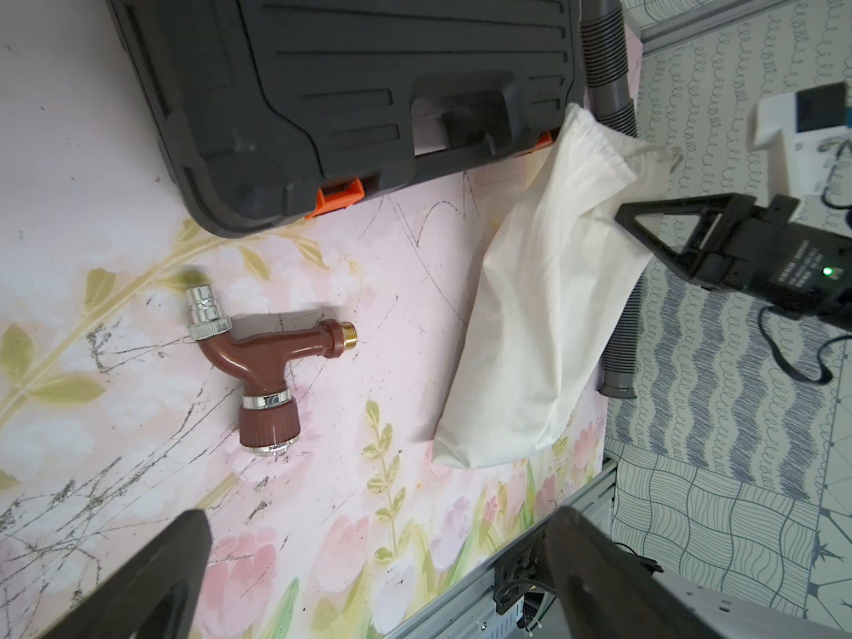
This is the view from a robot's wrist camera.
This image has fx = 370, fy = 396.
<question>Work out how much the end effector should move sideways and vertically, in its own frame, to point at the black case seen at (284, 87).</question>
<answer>left by 4.3 cm, then up by 10.1 cm</answer>
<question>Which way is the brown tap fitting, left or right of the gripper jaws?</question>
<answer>left</answer>
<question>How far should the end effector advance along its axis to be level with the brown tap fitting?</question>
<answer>about 13.4 cm</answer>
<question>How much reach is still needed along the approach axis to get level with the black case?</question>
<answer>about 13.4 cm</answer>
